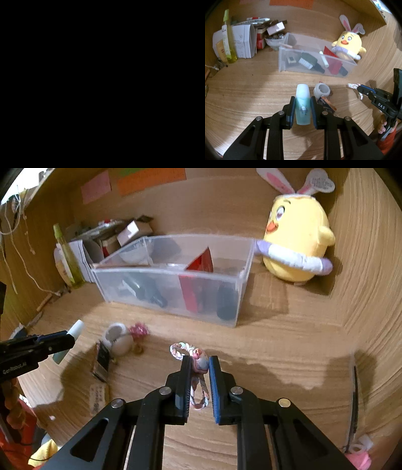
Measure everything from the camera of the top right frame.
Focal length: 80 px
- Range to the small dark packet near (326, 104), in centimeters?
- Depth: 15.0 centimeters.
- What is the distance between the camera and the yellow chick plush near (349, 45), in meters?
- It's 0.301 meters away.
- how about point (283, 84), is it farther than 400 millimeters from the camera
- no
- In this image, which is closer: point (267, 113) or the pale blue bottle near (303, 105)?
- The pale blue bottle near (303, 105) is the nearer one.
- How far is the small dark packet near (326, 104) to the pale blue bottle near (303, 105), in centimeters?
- 6.6 centimeters or so.
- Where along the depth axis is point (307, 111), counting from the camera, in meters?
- Close to 0.109 meters.
